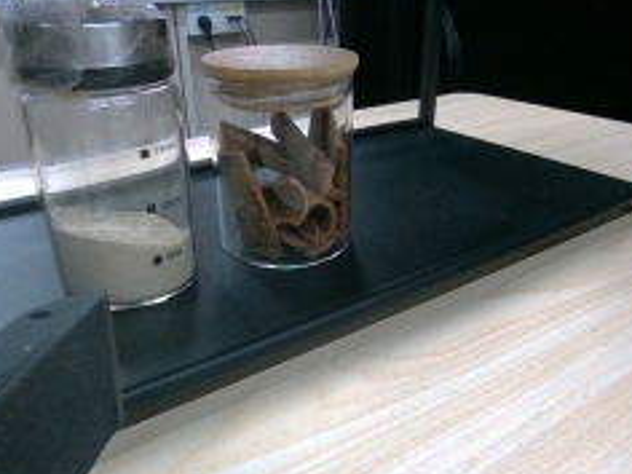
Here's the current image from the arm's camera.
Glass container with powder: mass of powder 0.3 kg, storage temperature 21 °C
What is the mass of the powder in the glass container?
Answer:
0.3 kg
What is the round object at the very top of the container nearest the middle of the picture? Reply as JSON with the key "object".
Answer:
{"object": "wooden lid"}
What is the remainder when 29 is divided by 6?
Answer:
The remainder is 5
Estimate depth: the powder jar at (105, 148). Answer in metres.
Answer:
Seen from the camera, the powder jar at (105, 148) lies at a depth of 0.205 metres.
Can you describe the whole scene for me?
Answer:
Two clear glass containers, one partly filled with pale powder and one holding curled brown pieces of bark, stand on a flat black surface. The surface rests on a light wood-grain table. Behind them are a pale wall with a plug and cables, and a dark area on the right.
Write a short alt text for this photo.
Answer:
Two glass containers stand on a black tray-like shelf on a light wooden table.
